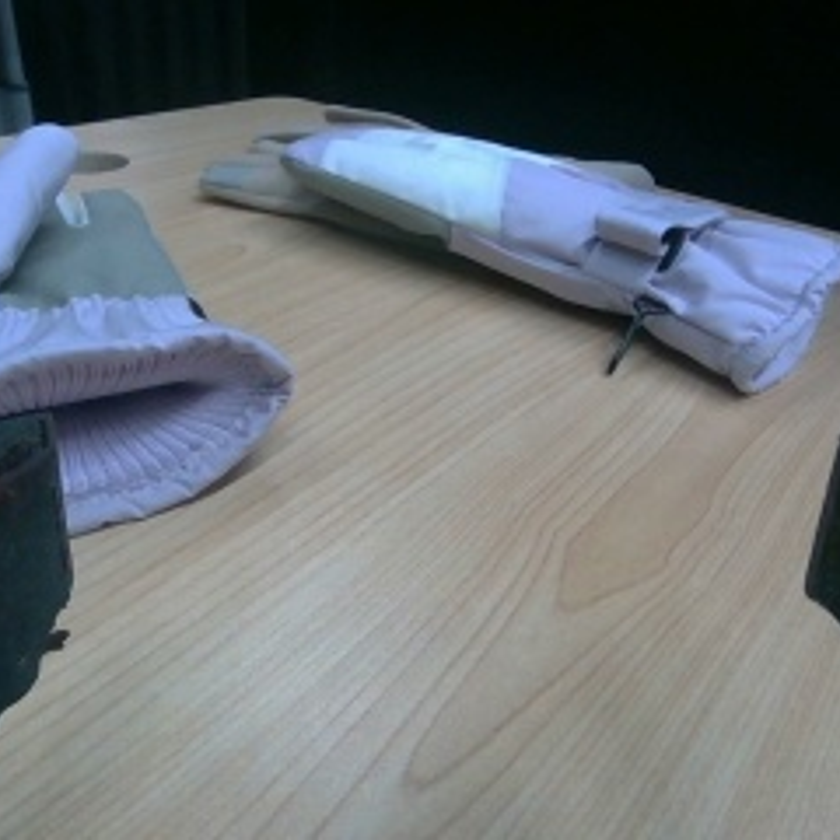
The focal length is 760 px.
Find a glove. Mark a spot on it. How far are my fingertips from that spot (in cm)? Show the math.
Where the fingertips would meet: at (436, 464), depth ≈ 11.2 cm
Glove: at (719, 278), depth ≈ 26.5 cm
Forward = object depth - fingertip depth = 26.5 - 11.2 = 15.3 cm
Right of the fingertips ≈ 11.4 cm
Down from the fingertips ≈ -5.6 cm
Straight-line distance = sqrt(forward^2 + right^2 + down^2) = sqrt(15.3^2 + 11.4^2 + (-5.6)^2) = 19.9 cm
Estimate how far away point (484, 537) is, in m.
0.195
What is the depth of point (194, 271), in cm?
32.8
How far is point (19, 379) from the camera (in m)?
0.169
